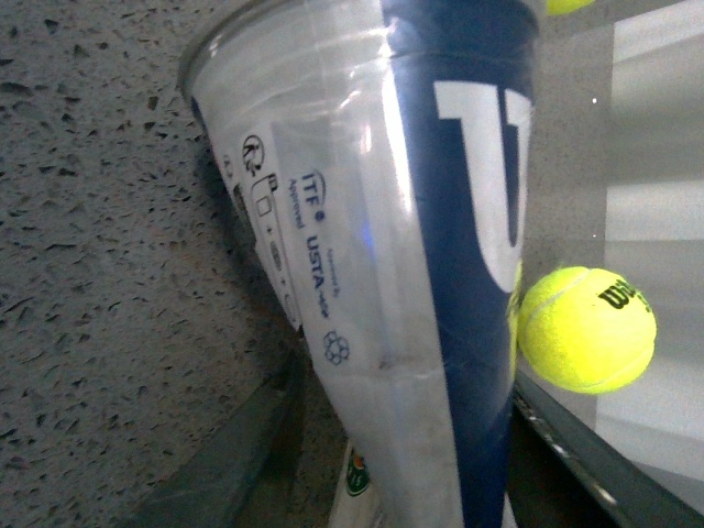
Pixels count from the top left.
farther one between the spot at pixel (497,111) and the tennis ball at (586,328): The tennis ball at (586,328)
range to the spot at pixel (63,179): 0.09 meters
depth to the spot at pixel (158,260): 0.10 meters
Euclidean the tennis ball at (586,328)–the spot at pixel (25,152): 0.22 meters
